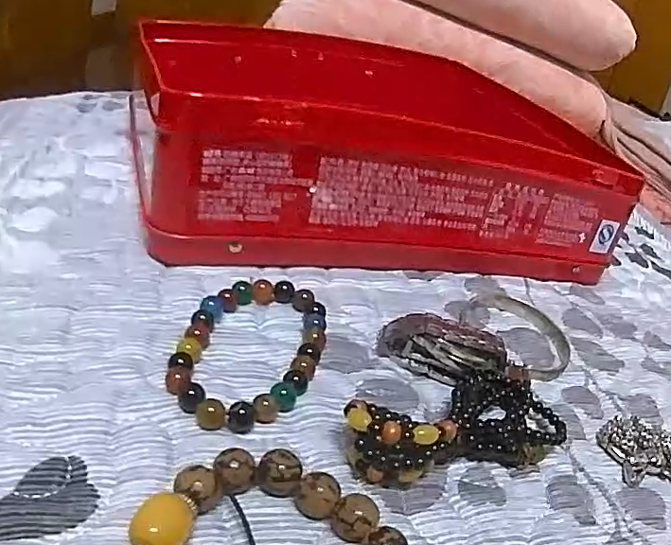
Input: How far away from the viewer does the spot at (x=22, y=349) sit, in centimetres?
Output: ~16.1 centimetres.
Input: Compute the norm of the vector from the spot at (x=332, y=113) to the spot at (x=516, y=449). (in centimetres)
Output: ~12.9 centimetres.
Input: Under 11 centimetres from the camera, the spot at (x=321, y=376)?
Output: No.
